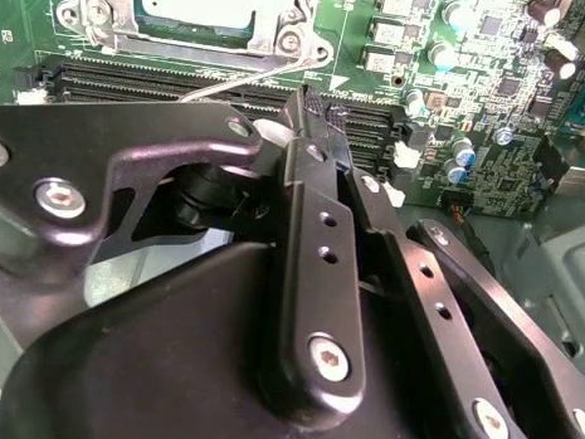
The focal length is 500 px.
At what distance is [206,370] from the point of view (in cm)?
6.7

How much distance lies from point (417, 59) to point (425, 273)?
11.3 cm

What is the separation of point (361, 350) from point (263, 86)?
0.145m

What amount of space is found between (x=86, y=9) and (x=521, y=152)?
7.19 inches

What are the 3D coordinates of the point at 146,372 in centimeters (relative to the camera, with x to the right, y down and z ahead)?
(-1.8, 1.9, 6.2)

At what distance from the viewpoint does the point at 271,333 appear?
73mm

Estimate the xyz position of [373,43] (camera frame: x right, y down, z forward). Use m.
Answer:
(0.030, -0.065, 0.188)

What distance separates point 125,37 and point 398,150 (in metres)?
0.113

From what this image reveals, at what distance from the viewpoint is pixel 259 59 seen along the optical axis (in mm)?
191

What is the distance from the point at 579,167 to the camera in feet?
0.636

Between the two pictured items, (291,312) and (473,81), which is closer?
(291,312)

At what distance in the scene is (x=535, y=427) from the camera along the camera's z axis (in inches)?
3.73

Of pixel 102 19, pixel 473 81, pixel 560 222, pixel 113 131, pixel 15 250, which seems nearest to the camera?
pixel 15 250

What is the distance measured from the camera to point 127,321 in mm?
67

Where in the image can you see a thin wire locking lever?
(229,86)

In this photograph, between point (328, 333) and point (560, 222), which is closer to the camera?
point (328, 333)

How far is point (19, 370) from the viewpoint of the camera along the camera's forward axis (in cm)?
5.8

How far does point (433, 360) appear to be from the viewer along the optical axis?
0.082 m
